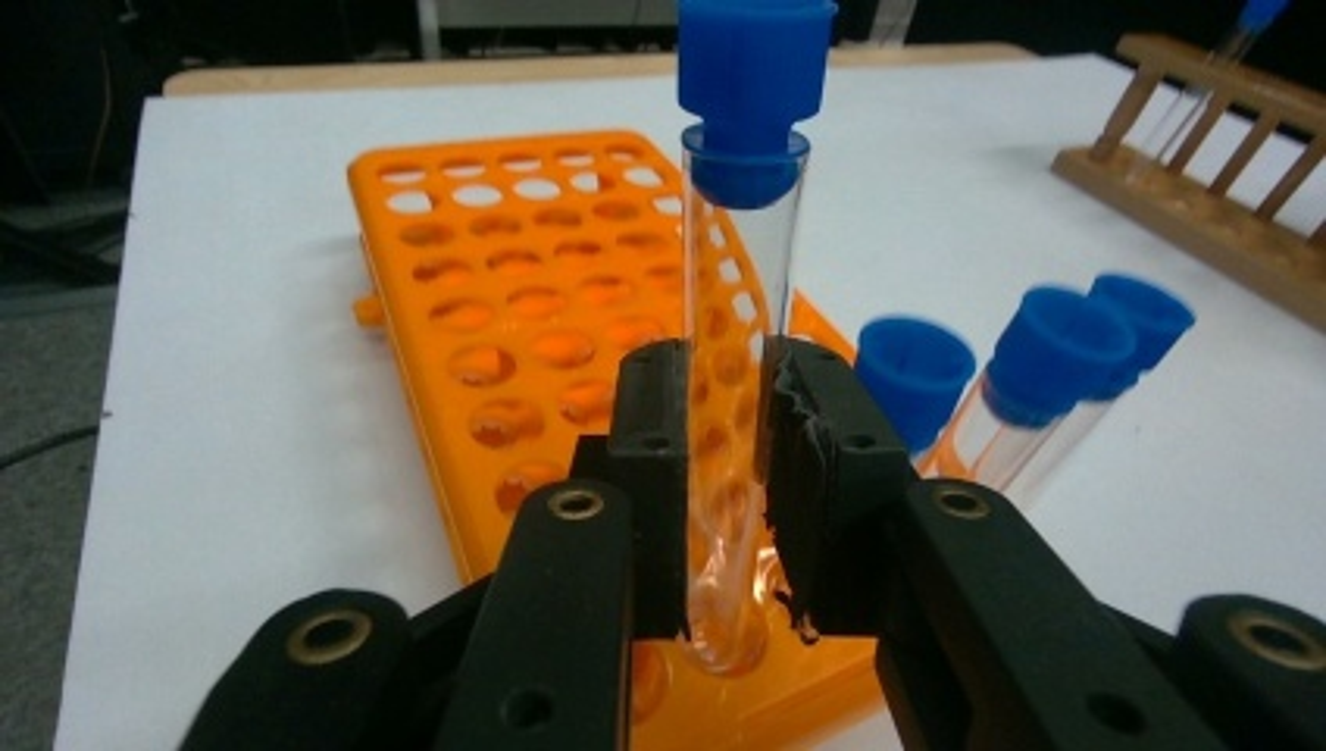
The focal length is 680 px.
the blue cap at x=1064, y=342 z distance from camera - 10 centimeters.
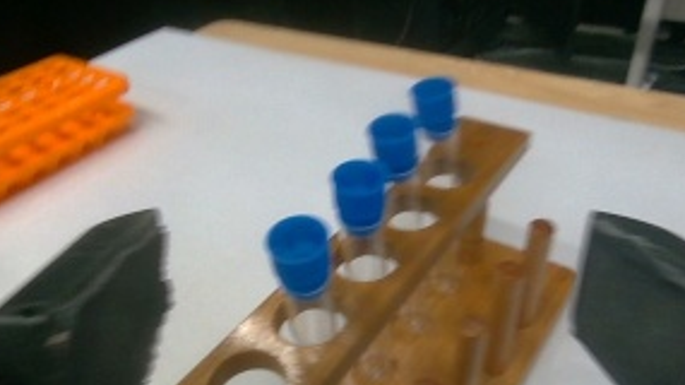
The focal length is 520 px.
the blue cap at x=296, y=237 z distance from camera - 13 centimeters.
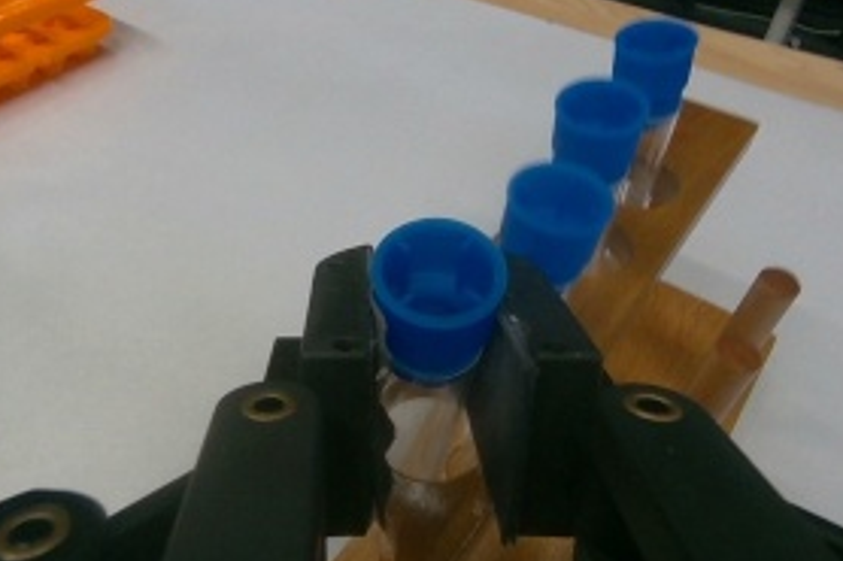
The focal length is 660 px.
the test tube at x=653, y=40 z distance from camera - 14 centimeters.
